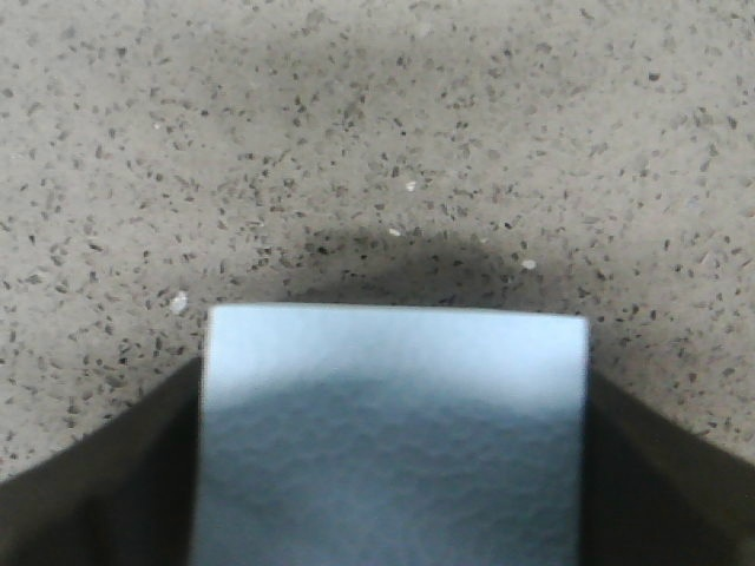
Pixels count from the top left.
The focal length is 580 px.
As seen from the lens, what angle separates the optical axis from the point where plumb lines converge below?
2 degrees

